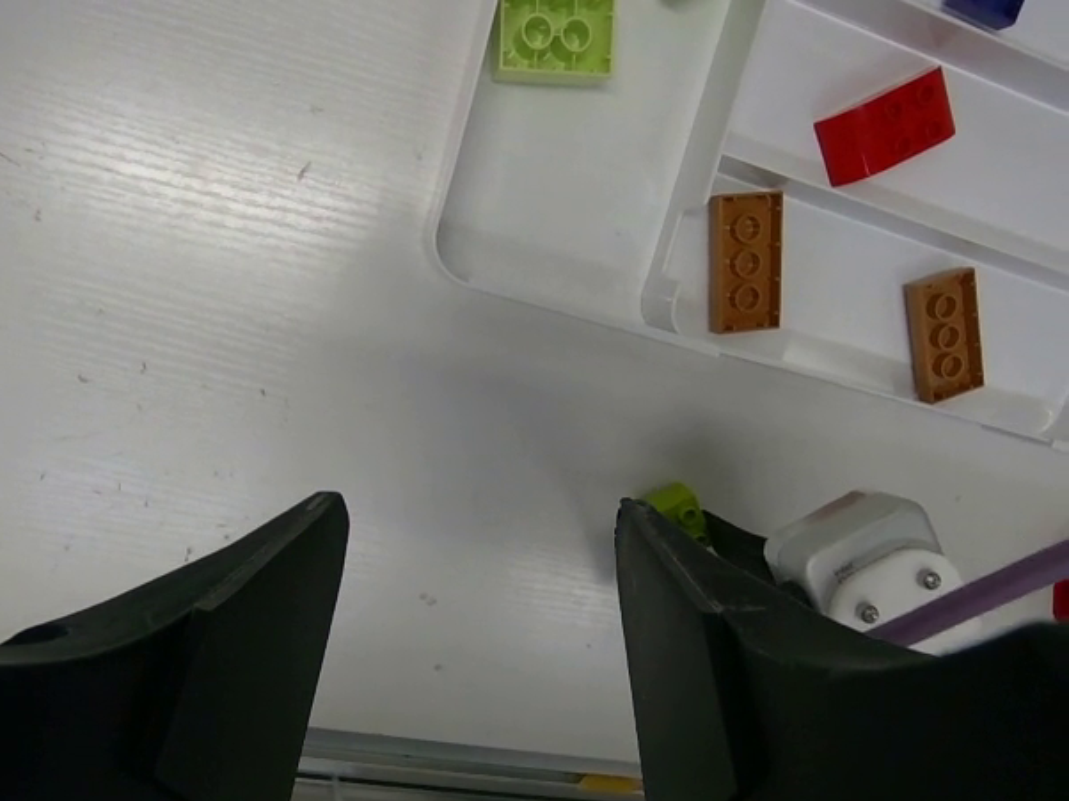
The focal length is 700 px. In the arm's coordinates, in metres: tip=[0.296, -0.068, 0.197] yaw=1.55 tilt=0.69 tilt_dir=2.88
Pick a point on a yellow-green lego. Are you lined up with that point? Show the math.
Yellow-green lego: pixel (558, 43)
Going straight down, the gripper lands at: (413, 382)
Offset right in the image ≈ 0.059 m
Offset up in the image ≈ 0.142 m
Image right, in the arm's axes = (cos(yaw), sin(yaw)) = (cos(1.55), sin(1.55)) = (0.021, 1.000)
Image up, in the arm's axes = (-sin(yaw), cos(yaw)) = (-1.000, 0.021)
Move = offset right × image right + offset up × image up = 0.059 × (0.021, 1.000) + 0.142 × (-1.000, 0.021) = (-0.141, 0.062) m
New position = tip + move = (0.296, -0.068) + (-0.141, 0.062) = (0.155, -0.006) m
Distance to move = √((-0.141)² + 0.062²) = 0.154 m
Lined up (within 0.02 m)? 0.154 ≥ 0.02, so no
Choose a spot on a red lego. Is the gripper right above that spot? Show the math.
Red lego: pixel (885, 132)
Going straight down, the gripper lands at: (413, 382)
Offset right in the image ≈ 0.216 m
Offset up in the image ≈ 0.116 m
Image right, in the arm's axes = (cos(yaw), sin(yaw)) = (cos(1.55), sin(1.55)) = (0.021, 1.000)
Image up, in the arm's axes = (-sin(yaw), cos(yaw)) = (-1.000, 0.021)
Move = offset right × image right + offset up × image up = 0.216 × (0.021, 1.000) + 0.116 × (-1.000, 0.021) = (-0.111, 0.218) m
New position = tip + move = (0.296, -0.068) + (-0.111, 0.218) = (0.185, 0.150) m
Distance to move = √((-0.111)² + 0.218²) = 0.245 m
Lined up (within 0.02 m)? 0.245 ≥ 0.02, so no
